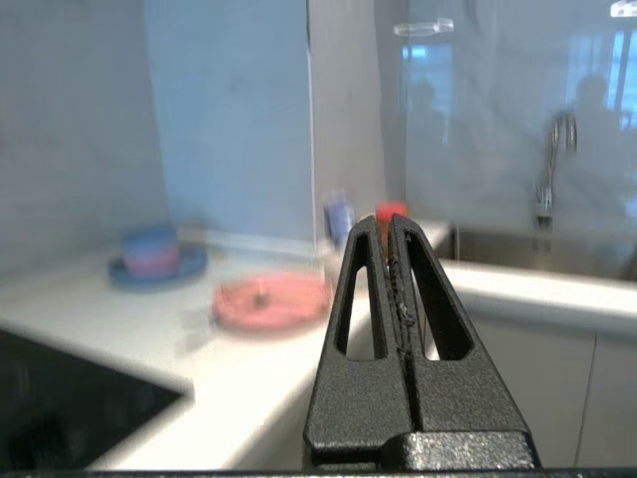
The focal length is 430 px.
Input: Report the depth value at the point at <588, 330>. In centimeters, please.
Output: 72.3 centimeters
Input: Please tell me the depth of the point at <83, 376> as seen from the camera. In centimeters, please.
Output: 54.3 centimeters
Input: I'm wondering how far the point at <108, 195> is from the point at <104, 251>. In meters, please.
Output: 0.121 meters
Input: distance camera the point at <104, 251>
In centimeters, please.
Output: 96.3 centimeters
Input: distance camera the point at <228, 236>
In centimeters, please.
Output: 104.0 centimeters
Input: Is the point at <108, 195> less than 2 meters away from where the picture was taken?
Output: yep
